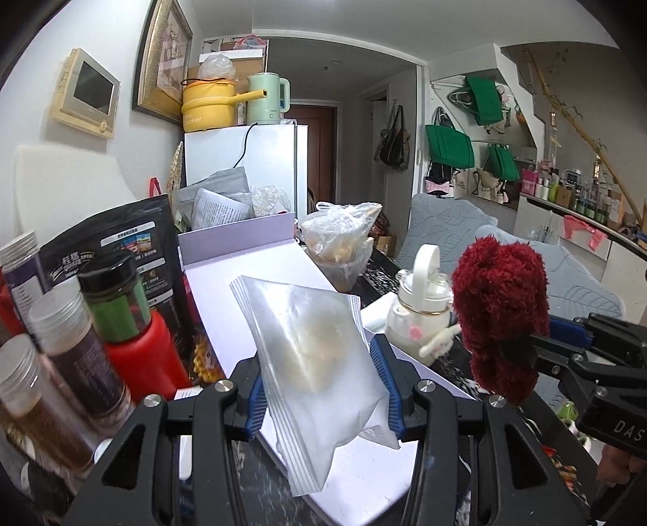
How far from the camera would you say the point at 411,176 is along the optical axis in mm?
1895

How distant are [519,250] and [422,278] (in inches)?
7.98

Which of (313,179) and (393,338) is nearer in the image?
(393,338)

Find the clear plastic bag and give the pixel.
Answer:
[319, 364]

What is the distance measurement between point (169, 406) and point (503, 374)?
0.511ft

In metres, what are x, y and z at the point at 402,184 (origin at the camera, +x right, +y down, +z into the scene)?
(0.738, -0.818, 2.097)

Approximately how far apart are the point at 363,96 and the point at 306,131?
2409 millimetres

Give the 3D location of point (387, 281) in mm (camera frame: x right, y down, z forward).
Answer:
(175, 22, 653)

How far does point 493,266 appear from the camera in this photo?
0.321 feet

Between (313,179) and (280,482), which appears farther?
(313,179)

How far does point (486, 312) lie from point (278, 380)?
9.6cm

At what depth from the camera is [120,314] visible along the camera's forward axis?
0.175 metres

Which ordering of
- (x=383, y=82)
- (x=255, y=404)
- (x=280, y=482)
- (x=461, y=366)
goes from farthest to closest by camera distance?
(x=383, y=82) → (x=461, y=366) → (x=280, y=482) → (x=255, y=404)

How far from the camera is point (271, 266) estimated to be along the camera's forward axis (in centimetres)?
42.1

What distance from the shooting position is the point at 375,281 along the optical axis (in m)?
0.656

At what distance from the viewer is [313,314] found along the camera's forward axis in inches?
4.02

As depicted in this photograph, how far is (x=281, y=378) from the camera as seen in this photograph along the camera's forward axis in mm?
80

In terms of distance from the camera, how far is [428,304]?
0.307 metres
